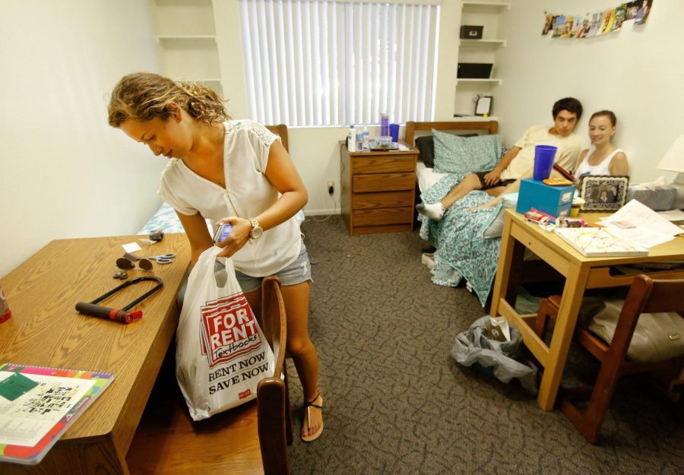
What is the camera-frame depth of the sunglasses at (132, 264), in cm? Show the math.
Edge pixels: (115, 263), (153, 265)
Actual span across the line of sight ≈ 11.8 cm
Span in the image = √((153 - 115)² + (265 - 263)²) = 38 px
Focal length ≈ 370 px
Distance = focal length × actual span / span in the image = 370 × 11.8 / 38 = 114.9 cm
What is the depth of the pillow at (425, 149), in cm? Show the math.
Edge pixels: (424, 135), (427, 167)
Actual span across the line of sight ≈ 30.0 cm
Span in the image = √((427 - 424)² + (167 - 135)²) = 32 px
Distance = focal length × actual span / span in the image = 370 × 30.0 / 32 = 346.9 cm
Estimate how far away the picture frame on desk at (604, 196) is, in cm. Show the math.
Edge pixels: (579, 193), (627, 193)
Actual span across the line of sight ≈ 23.0 cm
Span in the image = 627 - 579 = 48 px
Distance = focal length × actual span / span in the image = 370 × 23.0 / 48 = 177.3 cm
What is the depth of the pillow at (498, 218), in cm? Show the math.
Edge pixels: (511, 192), (487, 239)
Actual span across the line of sight ≈ 29.5 cm
Span in the image = √((511 - 487)² + (239 - 192)²) = 53 px
Distance = focal length × actual span / span in the image = 370 × 29.5 / 53 = 205.9 cm
